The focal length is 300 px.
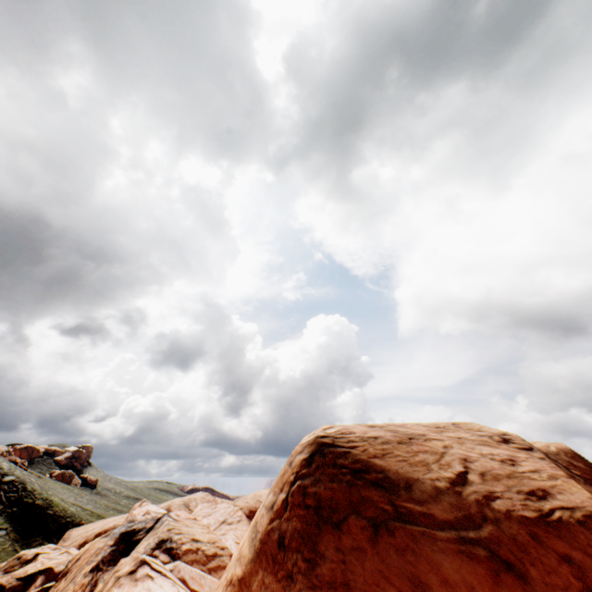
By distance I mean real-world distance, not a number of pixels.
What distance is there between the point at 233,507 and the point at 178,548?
8.94 metres

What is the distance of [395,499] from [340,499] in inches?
51.7

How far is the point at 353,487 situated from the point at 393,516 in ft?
3.46

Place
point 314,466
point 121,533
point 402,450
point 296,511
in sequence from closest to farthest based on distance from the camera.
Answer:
1. point 296,511
2. point 314,466
3. point 402,450
4. point 121,533

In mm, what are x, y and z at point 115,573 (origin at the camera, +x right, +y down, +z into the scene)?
(-5685, 8709, 9305)

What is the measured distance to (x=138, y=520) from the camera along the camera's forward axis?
18984 millimetres

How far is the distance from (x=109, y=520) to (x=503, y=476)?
121 ft

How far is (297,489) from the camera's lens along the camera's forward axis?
791cm

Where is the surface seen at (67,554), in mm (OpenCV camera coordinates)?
(-16726, 18888, 21625)

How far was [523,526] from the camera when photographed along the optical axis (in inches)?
257

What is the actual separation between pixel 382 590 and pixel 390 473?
233 cm

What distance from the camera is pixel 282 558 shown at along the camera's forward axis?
24.0 feet

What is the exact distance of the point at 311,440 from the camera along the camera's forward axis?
8.97 meters

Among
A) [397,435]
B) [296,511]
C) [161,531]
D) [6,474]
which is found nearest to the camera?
[296,511]

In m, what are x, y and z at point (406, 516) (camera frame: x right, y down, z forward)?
(2.53, 5.05, 6.78)

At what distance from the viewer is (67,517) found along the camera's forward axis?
3509 cm

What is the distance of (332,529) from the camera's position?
7.00 metres

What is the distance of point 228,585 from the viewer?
8.22m

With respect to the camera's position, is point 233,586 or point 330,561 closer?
point 330,561

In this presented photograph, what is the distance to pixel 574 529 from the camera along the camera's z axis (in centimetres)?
645

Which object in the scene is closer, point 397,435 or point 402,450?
point 402,450

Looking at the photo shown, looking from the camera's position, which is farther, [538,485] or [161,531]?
[161,531]

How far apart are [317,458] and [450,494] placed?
3350 mm
